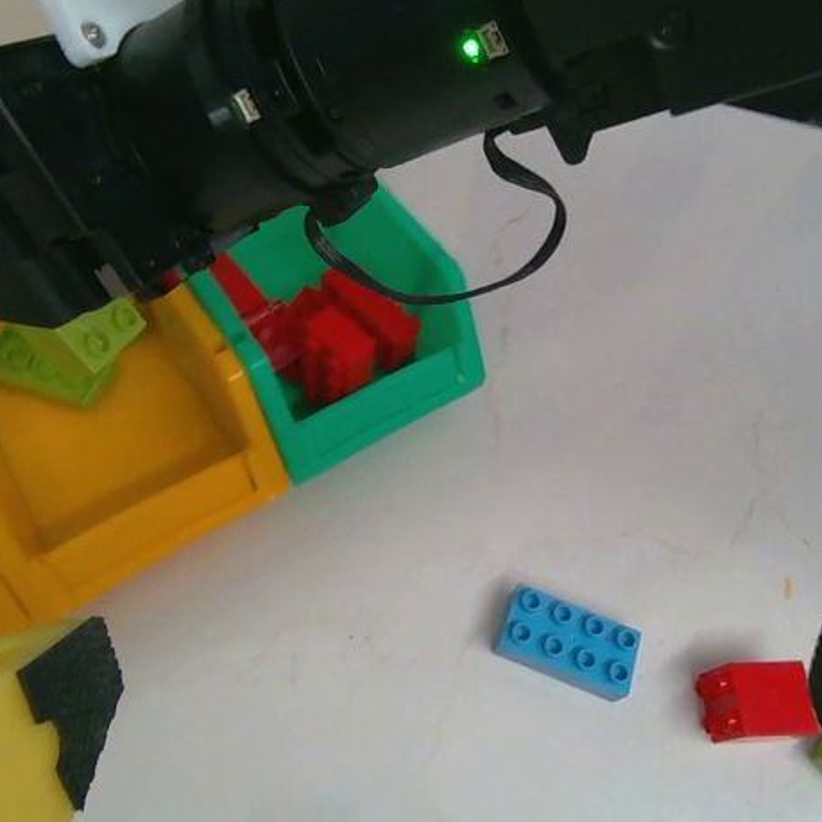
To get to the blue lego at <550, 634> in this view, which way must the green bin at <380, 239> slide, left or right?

right

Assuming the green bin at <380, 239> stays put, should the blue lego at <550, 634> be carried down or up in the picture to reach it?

up

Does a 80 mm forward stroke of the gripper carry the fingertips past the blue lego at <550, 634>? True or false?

false

